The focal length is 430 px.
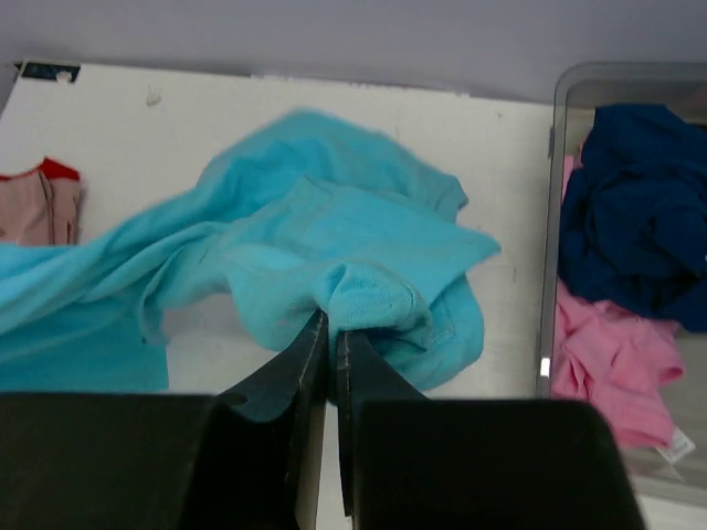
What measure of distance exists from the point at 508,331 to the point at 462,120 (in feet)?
0.916

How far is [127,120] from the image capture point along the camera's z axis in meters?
0.654

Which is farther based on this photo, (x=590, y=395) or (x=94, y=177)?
(x=94, y=177)

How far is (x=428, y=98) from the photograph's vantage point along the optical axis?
583 mm

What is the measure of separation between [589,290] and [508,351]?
0.355 feet

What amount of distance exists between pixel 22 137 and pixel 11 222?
0.195 meters

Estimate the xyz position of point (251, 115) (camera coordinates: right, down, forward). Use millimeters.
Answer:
(-148, -225, 621)

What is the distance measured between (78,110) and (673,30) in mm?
791

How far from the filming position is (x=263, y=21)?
53.5 centimetres

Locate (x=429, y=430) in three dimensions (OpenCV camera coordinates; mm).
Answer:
(6, 12, 33)

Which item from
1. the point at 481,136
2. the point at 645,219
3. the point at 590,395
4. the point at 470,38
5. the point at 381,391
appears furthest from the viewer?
the point at 481,136

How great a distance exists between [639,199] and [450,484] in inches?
17.91

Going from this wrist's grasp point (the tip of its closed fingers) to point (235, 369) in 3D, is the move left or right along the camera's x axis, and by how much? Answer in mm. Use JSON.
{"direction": "left", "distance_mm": 139}

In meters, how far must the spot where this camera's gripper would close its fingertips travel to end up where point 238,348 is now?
0.420

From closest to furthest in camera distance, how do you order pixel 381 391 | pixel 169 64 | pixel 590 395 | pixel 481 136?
1. pixel 381 391
2. pixel 590 395
3. pixel 481 136
4. pixel 169 64

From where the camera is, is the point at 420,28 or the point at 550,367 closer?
the point at 550,367

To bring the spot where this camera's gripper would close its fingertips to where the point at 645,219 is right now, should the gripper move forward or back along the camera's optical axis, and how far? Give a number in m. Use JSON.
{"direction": "forward", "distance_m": 0.242}

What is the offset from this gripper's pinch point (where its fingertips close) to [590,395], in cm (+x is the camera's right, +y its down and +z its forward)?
(24.3, 10.8, 28.0)

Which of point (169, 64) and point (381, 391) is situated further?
point (169, 64)

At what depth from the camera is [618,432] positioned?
0.427m

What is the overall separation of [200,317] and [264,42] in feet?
1.225

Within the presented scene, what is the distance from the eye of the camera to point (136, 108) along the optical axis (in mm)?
657

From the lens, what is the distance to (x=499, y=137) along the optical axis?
55.3cm

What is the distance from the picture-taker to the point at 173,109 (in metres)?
0.645

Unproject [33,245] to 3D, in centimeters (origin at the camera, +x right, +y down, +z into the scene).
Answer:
(-42.2, -3.4, 56.4)

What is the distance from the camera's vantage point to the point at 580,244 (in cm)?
43.2

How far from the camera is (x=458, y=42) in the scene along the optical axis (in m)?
0.499
